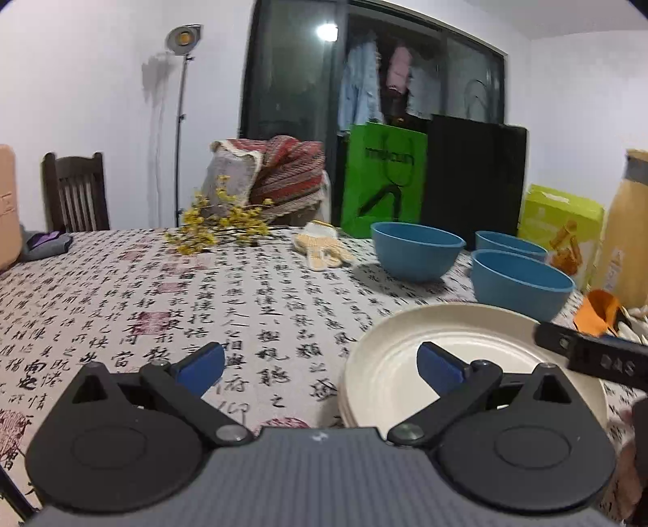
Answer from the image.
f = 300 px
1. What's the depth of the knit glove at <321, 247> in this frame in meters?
0.549 m
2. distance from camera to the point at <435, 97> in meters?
2.733 m
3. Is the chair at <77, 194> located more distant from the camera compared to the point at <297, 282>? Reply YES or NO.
YES
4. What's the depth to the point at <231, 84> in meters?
1.683 m
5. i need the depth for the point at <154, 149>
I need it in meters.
1.563 m
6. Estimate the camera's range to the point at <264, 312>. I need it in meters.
0.337 m
